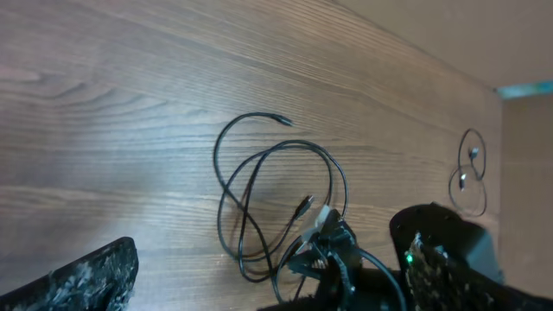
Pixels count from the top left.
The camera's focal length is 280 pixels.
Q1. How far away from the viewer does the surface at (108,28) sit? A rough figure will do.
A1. 13 inches

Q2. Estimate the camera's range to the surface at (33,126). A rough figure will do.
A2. 12 inches

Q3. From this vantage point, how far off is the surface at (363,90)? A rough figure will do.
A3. 22 inches

